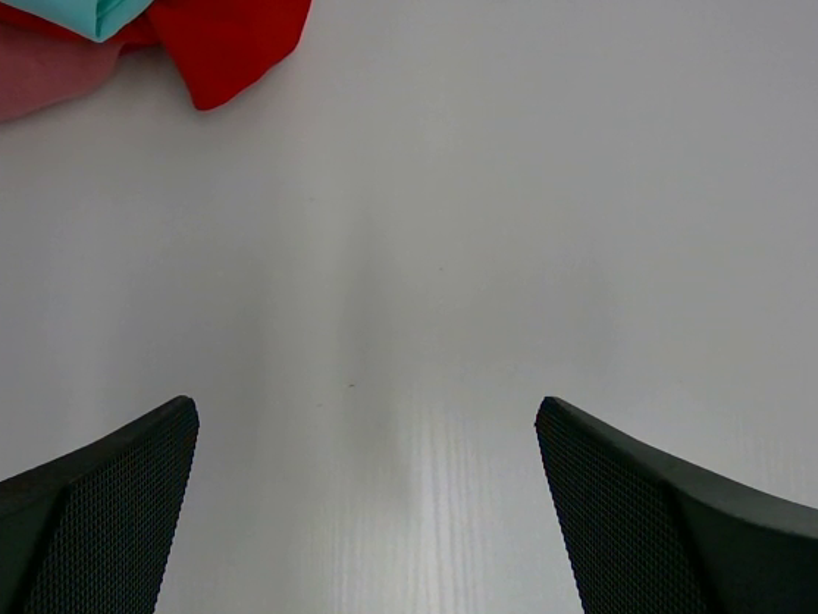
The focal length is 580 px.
<question>can u tell if the crimson cloth seen at (x=222, y=35) is left or right of gripper</question>
<answer>Left.</answer>
<question>From the tips of the fingers, how far forward along the approach axis is the crimson cloth seen at (x=222, y=35), in millimetres?</question>
<answer>235 mm.</answer>
<question>My fingers vs the teal t-shirt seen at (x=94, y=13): how far apart, left to right, in millimetres?</question>
<answer>112 mm left.</answer>
